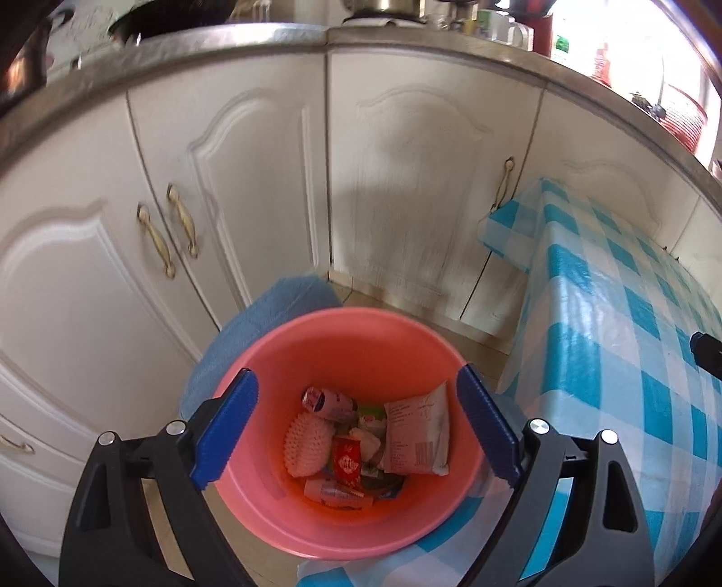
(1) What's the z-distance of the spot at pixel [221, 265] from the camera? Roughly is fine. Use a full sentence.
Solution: From the viewpoint of this photo, the spot at pixel [221, 265] is 46 cm away.
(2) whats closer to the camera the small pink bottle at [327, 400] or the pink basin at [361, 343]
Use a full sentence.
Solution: Measured from the camera, the closer of the small pink bottle at [327, 400] and the pink basin at [361, 343] is the pink basin.
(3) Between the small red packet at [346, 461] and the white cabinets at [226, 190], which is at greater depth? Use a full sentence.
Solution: Of the small red packet at [346, 461] and the white cabinets at [226, 190], the one sitting further away is the white cabinets.
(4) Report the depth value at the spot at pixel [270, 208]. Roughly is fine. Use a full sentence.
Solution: The distance from the camera to the spot at pixel [270, 208] comes out to 51 cm.
